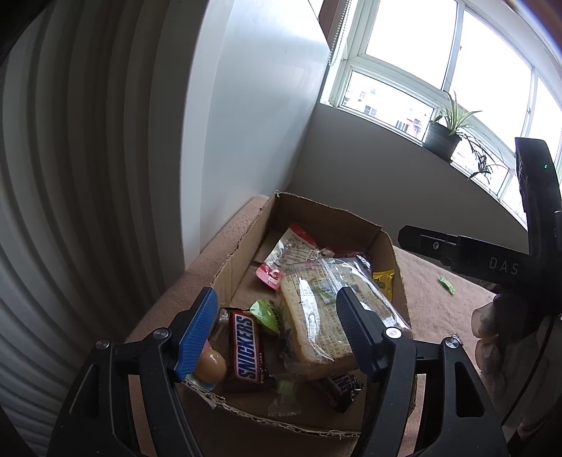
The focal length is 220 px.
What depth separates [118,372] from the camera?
0.054 metres

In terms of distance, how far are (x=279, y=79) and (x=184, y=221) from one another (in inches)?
10.40

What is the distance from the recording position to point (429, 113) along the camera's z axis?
1067 millimetres

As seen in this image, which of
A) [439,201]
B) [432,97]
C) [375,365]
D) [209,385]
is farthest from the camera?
[432,97]

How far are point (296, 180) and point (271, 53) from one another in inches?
24.57

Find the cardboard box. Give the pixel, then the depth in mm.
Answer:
[242,253], 212 mm

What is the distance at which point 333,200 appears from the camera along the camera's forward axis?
0.823m

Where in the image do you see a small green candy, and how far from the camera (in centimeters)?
(446, 284), 31.7 centimeters

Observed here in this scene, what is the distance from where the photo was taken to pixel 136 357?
0.060 m

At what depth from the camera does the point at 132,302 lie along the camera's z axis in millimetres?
322

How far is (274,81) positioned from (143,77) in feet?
0.680

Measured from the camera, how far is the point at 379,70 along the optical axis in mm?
1002

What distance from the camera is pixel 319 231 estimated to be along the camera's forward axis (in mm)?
309

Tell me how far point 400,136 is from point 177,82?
0.754 m

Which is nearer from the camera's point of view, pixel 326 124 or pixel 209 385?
pixel 209 385

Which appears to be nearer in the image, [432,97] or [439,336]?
[439,336]

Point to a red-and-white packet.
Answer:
[292, 246]

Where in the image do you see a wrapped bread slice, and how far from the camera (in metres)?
(316, 316), 0.151 metres

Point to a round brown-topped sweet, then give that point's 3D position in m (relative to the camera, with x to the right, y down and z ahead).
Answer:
(210,366), at (-0.047, 0.093, 0.126)

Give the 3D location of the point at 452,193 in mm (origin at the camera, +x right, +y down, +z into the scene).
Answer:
(694, -158, 635)

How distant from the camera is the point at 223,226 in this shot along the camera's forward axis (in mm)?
321

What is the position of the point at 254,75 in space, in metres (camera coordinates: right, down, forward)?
(-0.027, -0.186, 0.205)

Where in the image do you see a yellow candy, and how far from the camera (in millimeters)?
(384, 280), 223 millimeters
